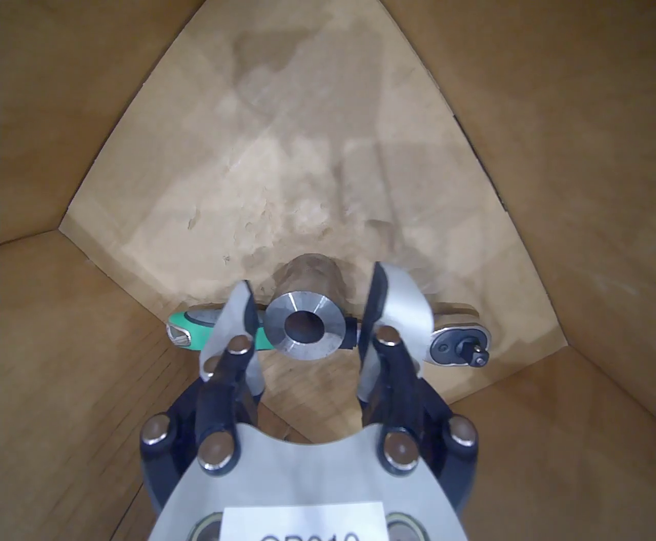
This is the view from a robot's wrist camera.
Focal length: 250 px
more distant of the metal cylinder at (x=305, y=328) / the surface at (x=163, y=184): the surface at (x=163, y=184)
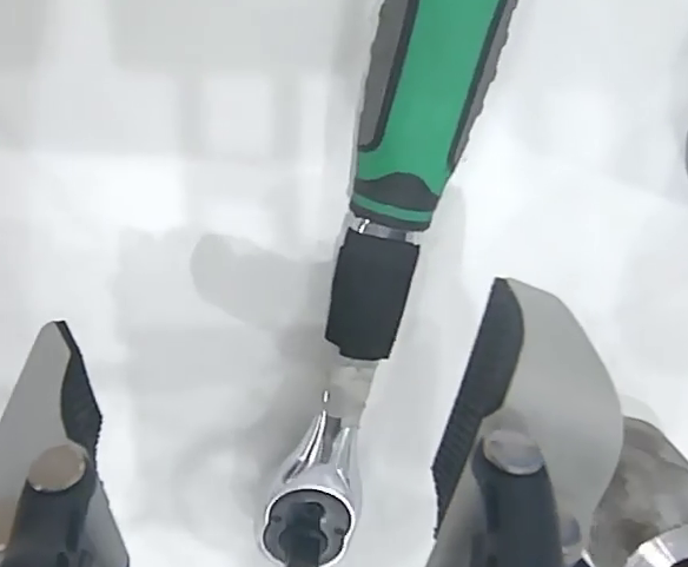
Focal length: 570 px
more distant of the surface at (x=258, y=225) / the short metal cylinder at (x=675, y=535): the surface at (x=258, y=225)
